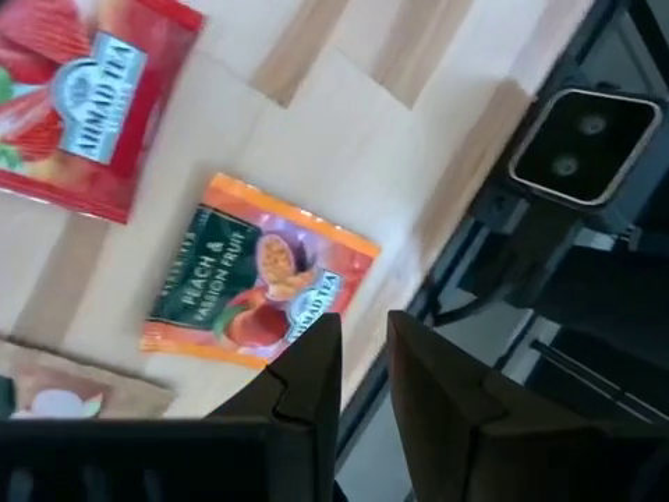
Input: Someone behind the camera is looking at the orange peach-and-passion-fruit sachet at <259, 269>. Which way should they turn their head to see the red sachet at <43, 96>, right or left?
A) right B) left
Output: B
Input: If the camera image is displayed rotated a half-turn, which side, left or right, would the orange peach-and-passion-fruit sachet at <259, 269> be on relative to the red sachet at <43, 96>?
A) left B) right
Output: A
